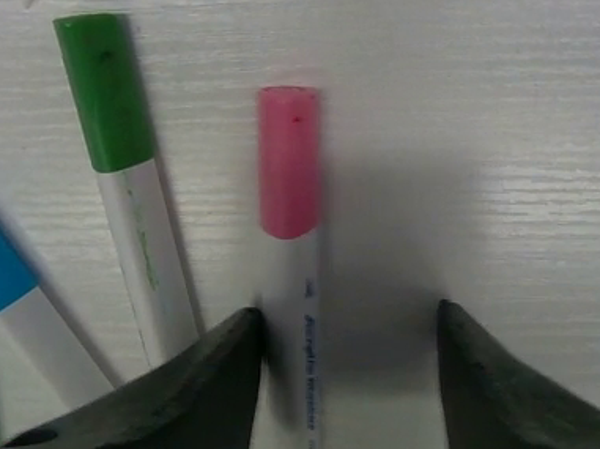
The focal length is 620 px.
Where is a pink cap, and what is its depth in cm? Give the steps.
Location: (285, 109)
Edges: (288, 87), (288, 238)
Size in the image = 238 - 87 = 151 px
Real size: about 3.2 cm
Distance from the camera = focal length * real size / size in the image = 620 * 3.2 / 151 = 13.1 cm
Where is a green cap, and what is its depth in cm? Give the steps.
Location: (96, 51)
Edges: (87, 14), (127, 166)
Size in the image = sqrt((127 - 87)^2 + (166 - 14)^2) = 157 px
Real size: about 3.0 cm
Distance from the camera = focal length * real size / size in the image = 620 * 3.0 / 157 = 11.8 cm
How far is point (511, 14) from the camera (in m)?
0.125
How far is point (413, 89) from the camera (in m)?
0.130
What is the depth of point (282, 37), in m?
0.126
